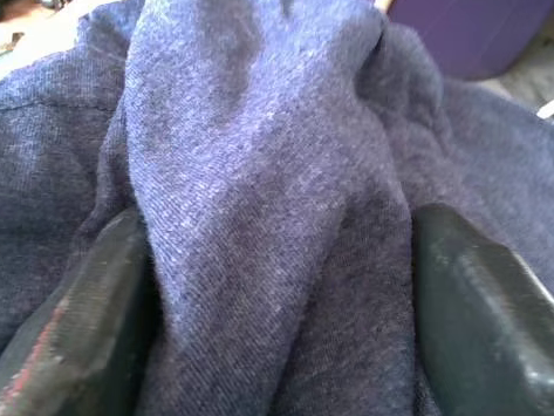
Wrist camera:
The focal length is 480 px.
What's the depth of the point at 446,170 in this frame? 12.5 centimetres
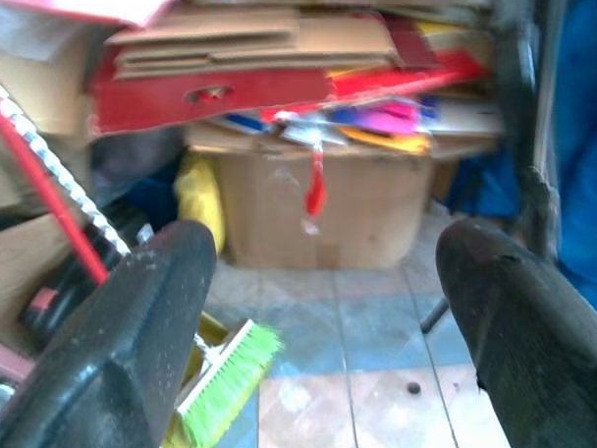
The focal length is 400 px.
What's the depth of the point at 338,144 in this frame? 55.9 centimetres
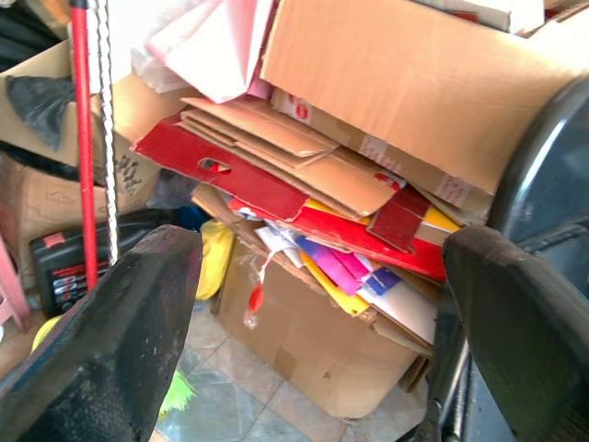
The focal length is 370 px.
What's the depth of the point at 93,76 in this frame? 63.4 centimetres
